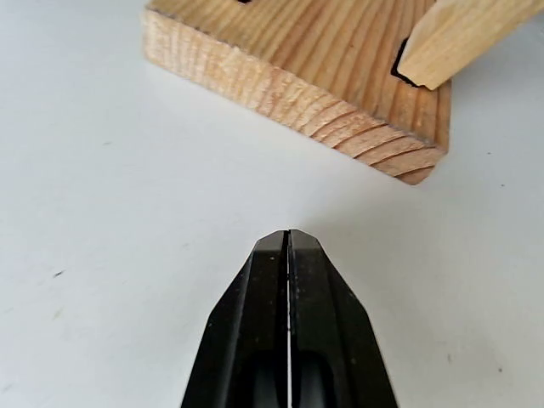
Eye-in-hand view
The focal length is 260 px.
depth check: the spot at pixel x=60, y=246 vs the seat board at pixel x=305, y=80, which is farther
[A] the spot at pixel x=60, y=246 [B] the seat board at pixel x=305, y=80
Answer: B
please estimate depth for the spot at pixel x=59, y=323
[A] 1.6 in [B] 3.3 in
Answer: B
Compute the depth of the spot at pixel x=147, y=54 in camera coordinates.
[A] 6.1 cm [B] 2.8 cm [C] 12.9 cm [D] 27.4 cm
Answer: C
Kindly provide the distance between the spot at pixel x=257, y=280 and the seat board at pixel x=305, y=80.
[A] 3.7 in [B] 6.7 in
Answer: A
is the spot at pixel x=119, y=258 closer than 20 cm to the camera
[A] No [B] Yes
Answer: B
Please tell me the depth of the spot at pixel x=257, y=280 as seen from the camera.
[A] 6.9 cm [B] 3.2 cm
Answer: A
